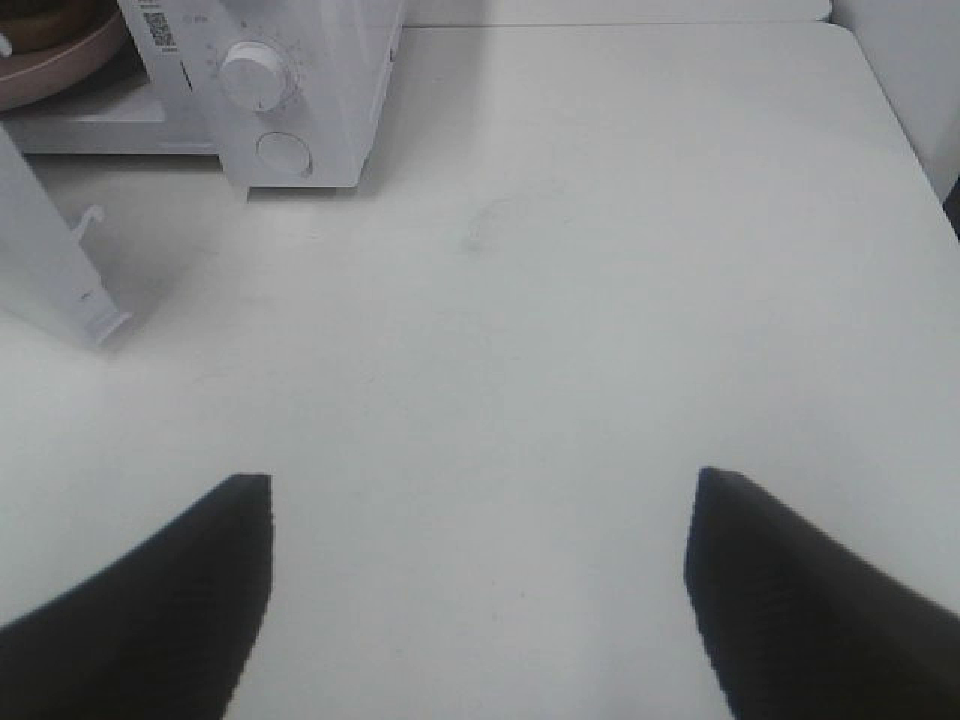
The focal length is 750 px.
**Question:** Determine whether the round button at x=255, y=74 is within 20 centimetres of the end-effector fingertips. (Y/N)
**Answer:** N

